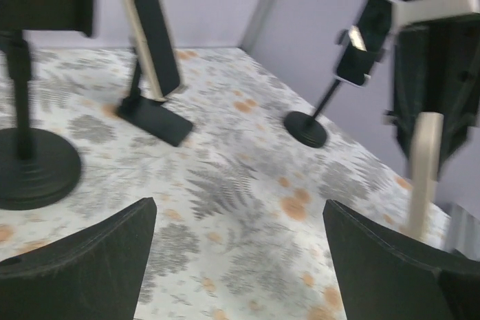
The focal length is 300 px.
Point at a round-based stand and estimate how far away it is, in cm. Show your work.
Pixel: (307, 131)
Edges: (287, 115), (324, 144)
Apparent size = √((324 − 287)² + (144 − 115)²) = 47 px
Actual size ≈ 10.4 cm
Depth = focal length × actual size / apparent size = 300 × 10.4 / 47 = 66.4 cm
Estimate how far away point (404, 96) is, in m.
0.24
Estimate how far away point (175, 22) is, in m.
0.69
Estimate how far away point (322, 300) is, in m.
0.36
